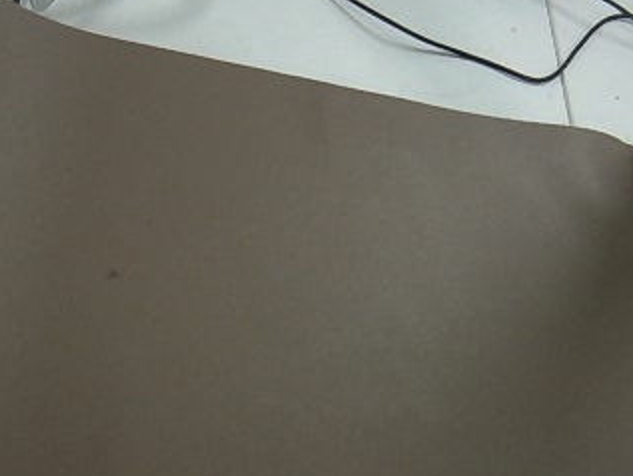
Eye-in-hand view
Compute the depth of point (x=314, y=355) in camera coordinates. ~340 mm
what's the real distance point (x=626, y=265) to point (x=432, y=127) ~106 mm
How far would I have to move to get from point (x=574, y=357) to point (x=190, y=65) in a straight line? ~201 mm
Taking depth into account, what's the distance between point (x=414, y=387) and point (x=324, y=27)? ~316 mm
Please tell me the depth of point (x=190, y=65) as seen from the camera. ~402 mm
